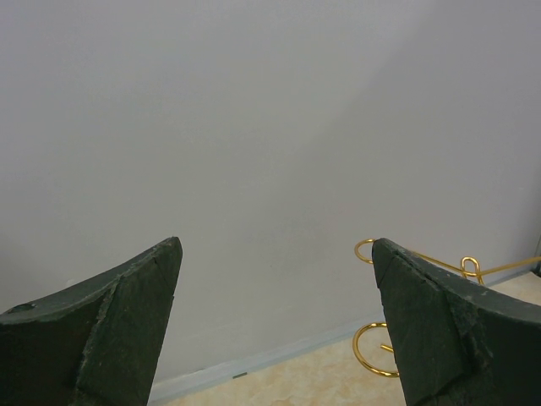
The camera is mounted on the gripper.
Q1. Which is closer: the spot at pixel (396, 223), the spot at pixel (357, 138)?
A1. the spot at pixel (357, 138)

Q2. Is the spot at pixel (155, 313) farther from the camera than the spot at pixel (159, 213)?
A2. nope

Q3. What's the camera depth reading for the spot at pixel (29, 141) (m)?
A3. 0.370m

Q4. i need the depth for the spot at pixel (412, 183)
Use m.
A4. 0.576m

Q5. Could you tell me how far apart the spot at pixel (55, 242) and the spot at pixel (29, 141) really are (m)?
A5. 0.132m

Q6. I need to know: is the spot at pixel (55, 242) over 0.7m from the camera?
A6. nope

Q7. how far apart the spot at pixel (159, 213) and the spot at pixel (155, 313)
Use m.
A7. 0.355m

